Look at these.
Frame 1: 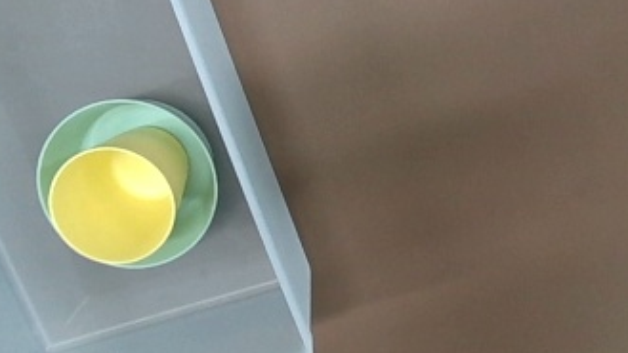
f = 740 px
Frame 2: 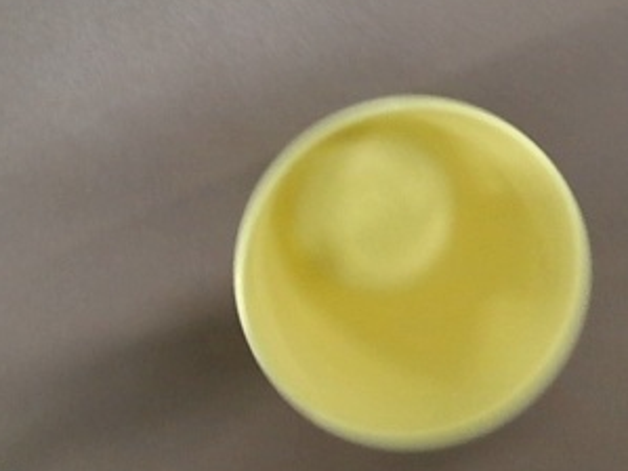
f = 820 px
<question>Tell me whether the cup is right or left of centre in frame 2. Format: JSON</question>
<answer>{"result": "right"}</answer>
